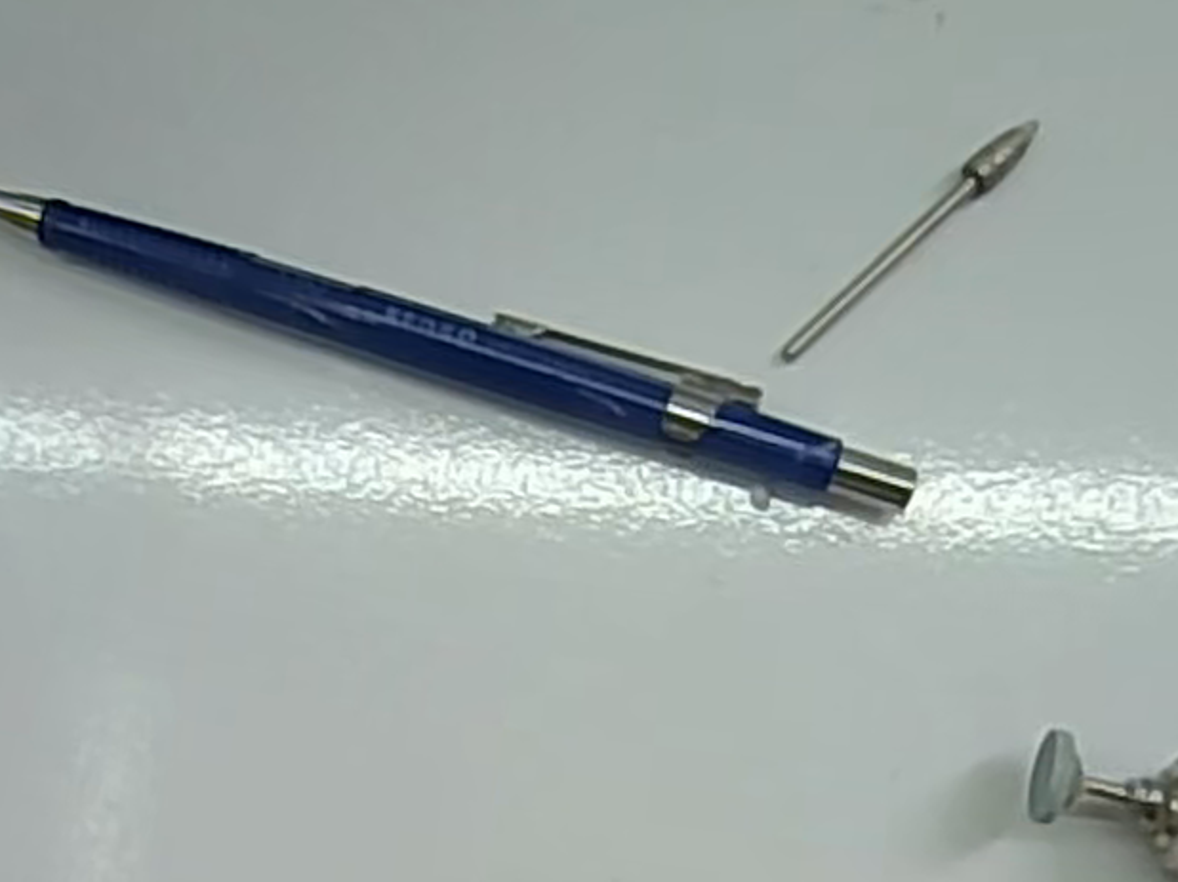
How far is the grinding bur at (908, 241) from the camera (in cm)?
19.3
